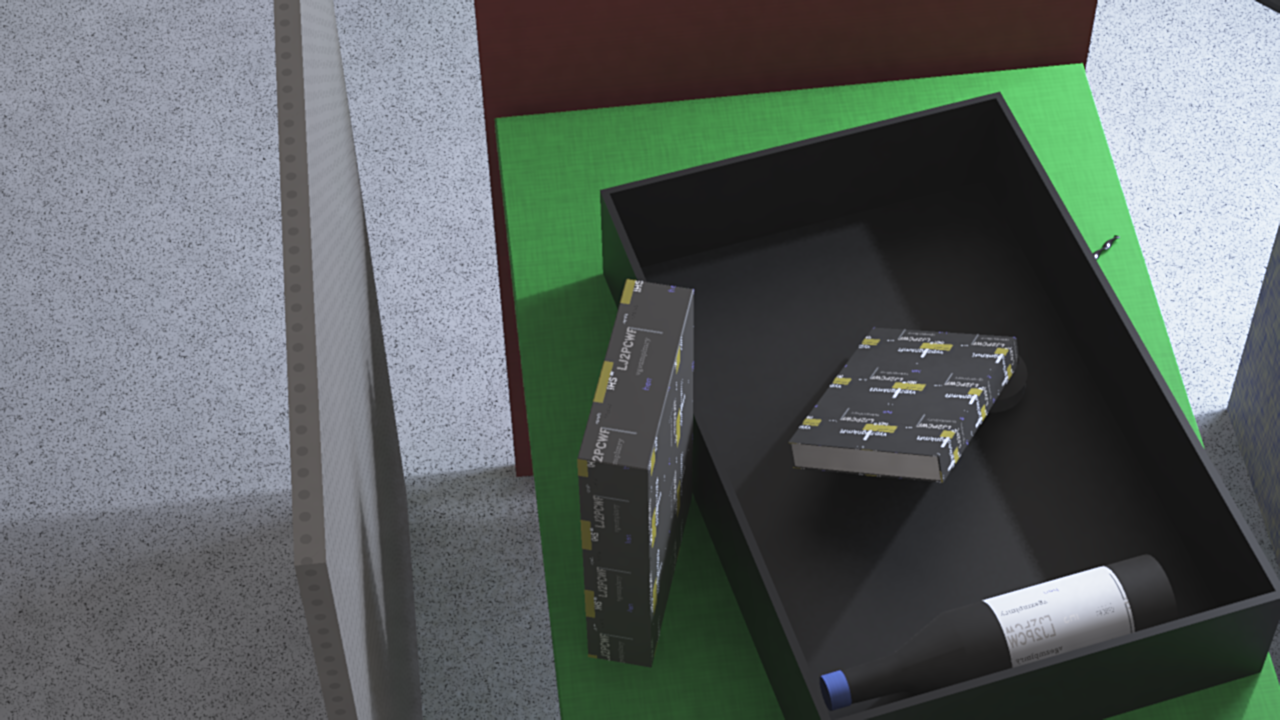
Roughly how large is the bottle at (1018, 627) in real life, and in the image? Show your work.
Real size ~ 30.6 cm
Endpoints: (820, 685), (1169, 584)
Size in the image = sqrt((1169 - 820)**2 + (685 - 584)**2) = 363 px
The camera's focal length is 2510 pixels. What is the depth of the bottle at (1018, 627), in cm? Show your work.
Depth = focal length * real size / size in the image = 2510 * 30.6 / 363 = 211.6 cm
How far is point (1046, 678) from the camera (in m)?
2.014
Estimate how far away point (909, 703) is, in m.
1.979
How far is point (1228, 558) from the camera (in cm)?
211.8
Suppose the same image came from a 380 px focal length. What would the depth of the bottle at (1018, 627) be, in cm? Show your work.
Depth = focal length * real size / size in the image = 380 * 30.6 / 363 = 32.0 cm
